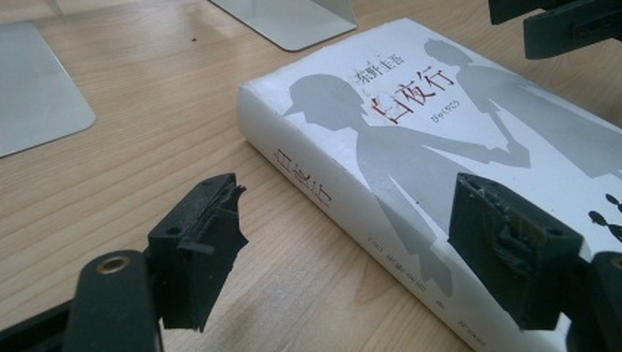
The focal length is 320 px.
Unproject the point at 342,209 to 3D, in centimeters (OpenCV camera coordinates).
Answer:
(1.4, 1.5, 14.5)

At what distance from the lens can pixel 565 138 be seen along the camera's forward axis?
16.3cm

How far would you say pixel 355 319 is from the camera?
0.444 feet

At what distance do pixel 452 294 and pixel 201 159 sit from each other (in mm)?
139

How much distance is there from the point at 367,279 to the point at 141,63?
207mm

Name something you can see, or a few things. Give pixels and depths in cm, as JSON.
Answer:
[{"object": "book", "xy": [410, 138], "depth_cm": 14.9}]

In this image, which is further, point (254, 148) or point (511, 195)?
point (254, 148)

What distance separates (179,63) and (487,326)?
0.782ft

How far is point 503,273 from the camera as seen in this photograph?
7.6cm

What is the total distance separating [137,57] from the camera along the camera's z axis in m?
0.225

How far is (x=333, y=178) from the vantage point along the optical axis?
0.460 feet

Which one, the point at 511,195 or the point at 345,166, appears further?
the point at 345,166

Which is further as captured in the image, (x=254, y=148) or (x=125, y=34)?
(x=125, y=34)

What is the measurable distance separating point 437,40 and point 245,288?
195mm

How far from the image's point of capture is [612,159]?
15.6cm

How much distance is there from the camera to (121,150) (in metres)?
0.173

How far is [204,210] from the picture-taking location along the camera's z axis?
7.7 centimetres

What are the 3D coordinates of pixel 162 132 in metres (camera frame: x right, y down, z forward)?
(-0.087, -0.025, 0.185)
